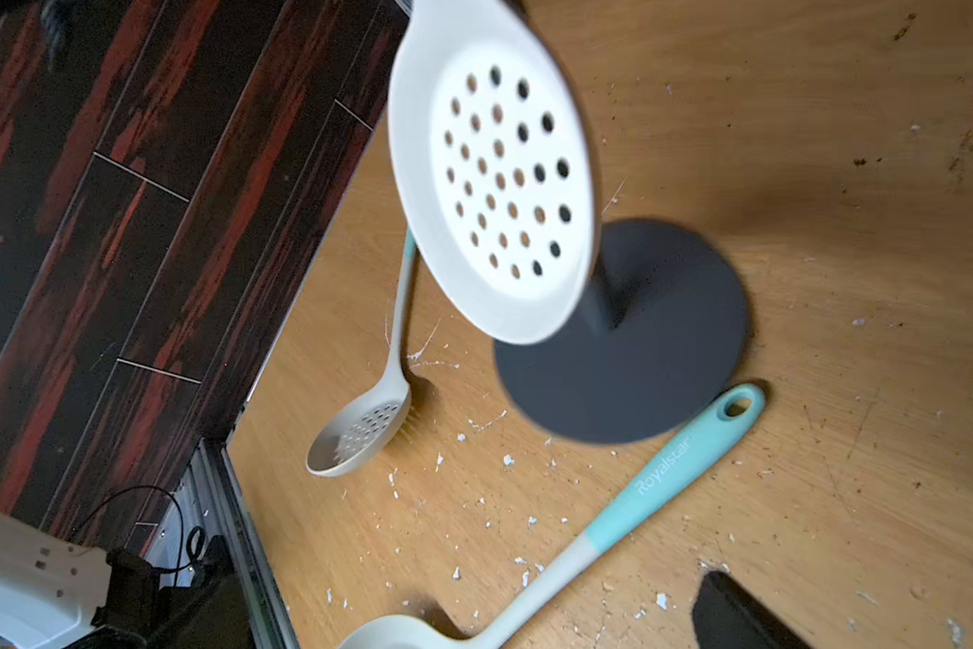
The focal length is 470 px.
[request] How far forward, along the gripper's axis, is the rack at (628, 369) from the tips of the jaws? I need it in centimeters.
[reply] The gripper's remaining advance to be level with the rack at (628, 369) is 17.7 cm.
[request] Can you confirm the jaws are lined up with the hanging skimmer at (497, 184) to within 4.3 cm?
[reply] No
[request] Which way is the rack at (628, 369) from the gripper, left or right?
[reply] The lateral correction needed for the rack at (628, 369) is to the right.
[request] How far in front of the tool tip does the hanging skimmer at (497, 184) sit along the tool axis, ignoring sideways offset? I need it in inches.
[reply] Moving straight along its axis, the tool tip reaches the level of the hanging skimmer at (497, 184) after 4.6 in.
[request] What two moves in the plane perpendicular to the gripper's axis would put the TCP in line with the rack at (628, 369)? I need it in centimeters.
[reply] To center the rack at (628, 369) on the tool axis, the gripper moves 9.9 cm right and 5.4 cm down.
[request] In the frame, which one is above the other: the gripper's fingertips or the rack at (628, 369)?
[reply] In the frame, the rack at (628, 369) is above the gripper's fingertips.
